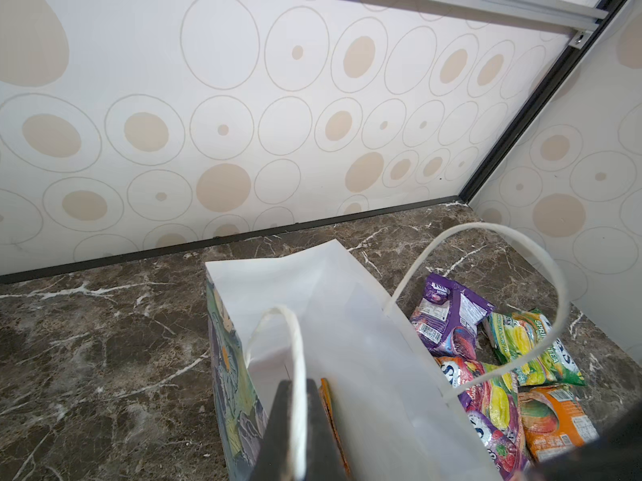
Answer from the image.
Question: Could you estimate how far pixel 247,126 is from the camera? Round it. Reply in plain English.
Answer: Pixel 247,126 is at a depth of 44 centimetres.

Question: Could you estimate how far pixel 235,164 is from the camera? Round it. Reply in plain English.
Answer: Pixel 235,164 is at a depth of 48 centimetres.

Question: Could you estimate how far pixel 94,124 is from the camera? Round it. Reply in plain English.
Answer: Pixel 94,124 is at a depth of 33 centimetres.

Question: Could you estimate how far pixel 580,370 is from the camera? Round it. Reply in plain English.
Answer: Pixel 580,370 is at a depth of 57 centimetres.

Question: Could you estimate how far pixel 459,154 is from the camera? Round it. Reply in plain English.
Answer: Pixel 459,154 is at a depth of 78 centimetres.

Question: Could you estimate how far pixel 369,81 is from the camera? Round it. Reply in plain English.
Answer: Pixel 369,81 is at a depth of 49 centimetres.

